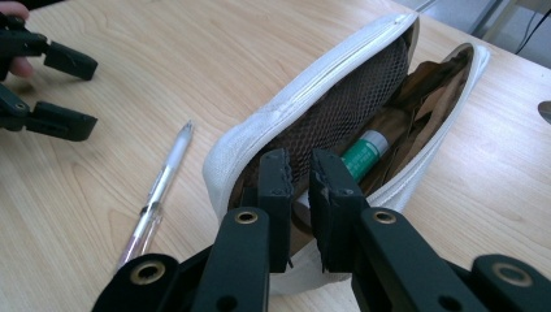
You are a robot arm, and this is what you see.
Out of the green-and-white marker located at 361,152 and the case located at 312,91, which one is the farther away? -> The green-and-white marker
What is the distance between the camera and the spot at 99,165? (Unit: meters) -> Roughly 0.23 meters
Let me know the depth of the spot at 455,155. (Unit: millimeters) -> Roughly 261 millimeters
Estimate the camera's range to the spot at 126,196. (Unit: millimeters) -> Roughly 217 millimeters
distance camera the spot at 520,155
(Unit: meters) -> Roughly 0.27 meters
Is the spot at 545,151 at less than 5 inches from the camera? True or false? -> False
